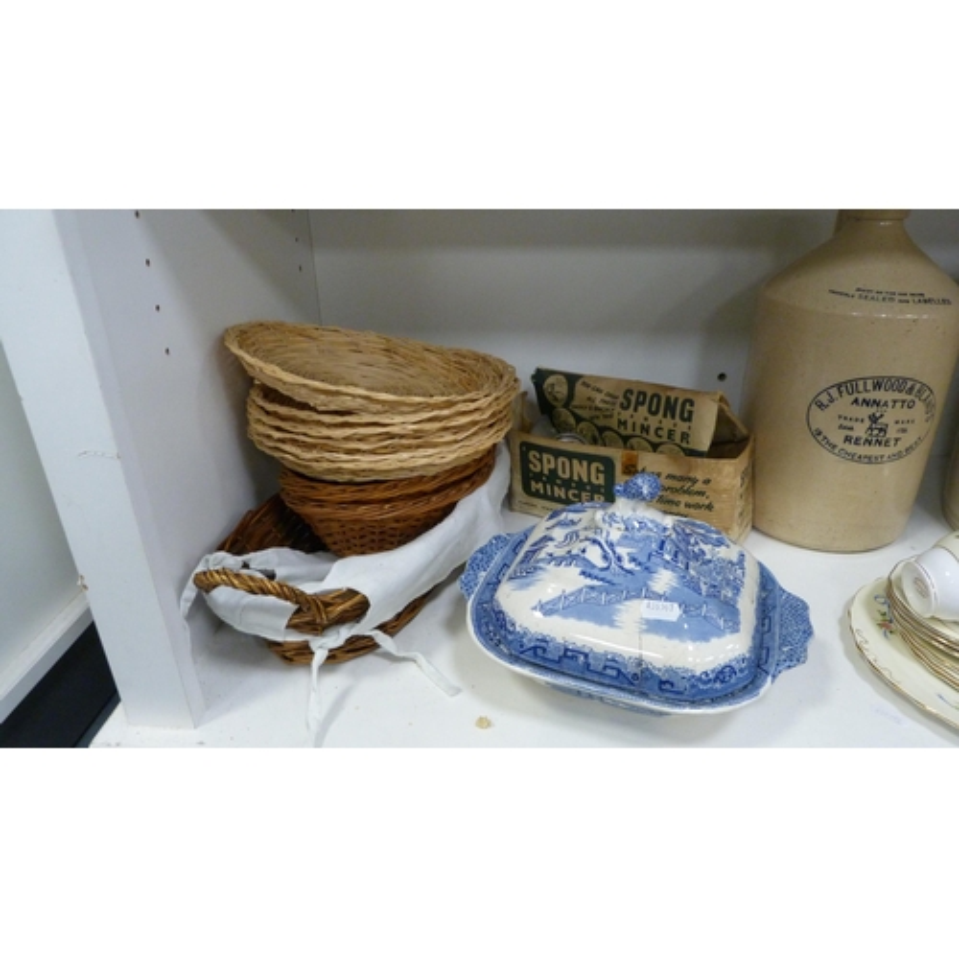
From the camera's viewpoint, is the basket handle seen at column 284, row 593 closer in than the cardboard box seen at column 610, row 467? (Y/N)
Y
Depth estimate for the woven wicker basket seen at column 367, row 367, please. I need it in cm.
98.1
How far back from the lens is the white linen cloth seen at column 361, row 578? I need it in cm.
81.1
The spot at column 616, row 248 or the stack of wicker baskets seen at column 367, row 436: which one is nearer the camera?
stack of wicker baskets seen at column 367, row 436
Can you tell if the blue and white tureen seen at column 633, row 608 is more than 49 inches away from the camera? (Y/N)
N
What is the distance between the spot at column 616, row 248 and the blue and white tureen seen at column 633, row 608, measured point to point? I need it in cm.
46.9
